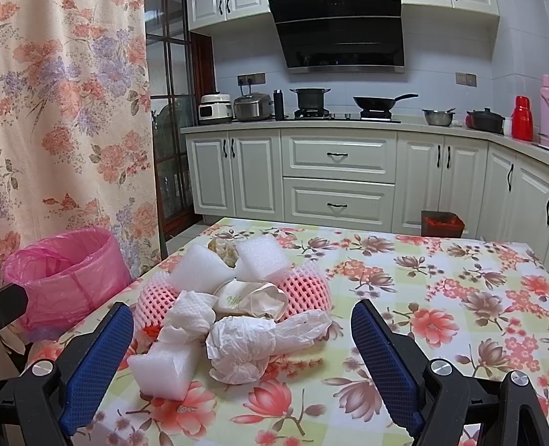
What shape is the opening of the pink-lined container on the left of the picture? Round
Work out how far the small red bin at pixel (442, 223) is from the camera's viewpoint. approximately 5.0 ft
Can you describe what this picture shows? A robot's gripper fingers frame a pile of crumpled white paper, pale blocks and pink netting on a flower-patterned cloth, with a kitchen of grey cabinets and cookware behind.
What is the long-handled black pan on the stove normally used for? Frying or cooking food
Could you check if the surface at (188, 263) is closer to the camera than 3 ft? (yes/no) yes
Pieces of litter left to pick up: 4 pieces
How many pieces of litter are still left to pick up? There are 4 pieces left to pick up.
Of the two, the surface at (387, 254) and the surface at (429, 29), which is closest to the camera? the surface at (387, 254)
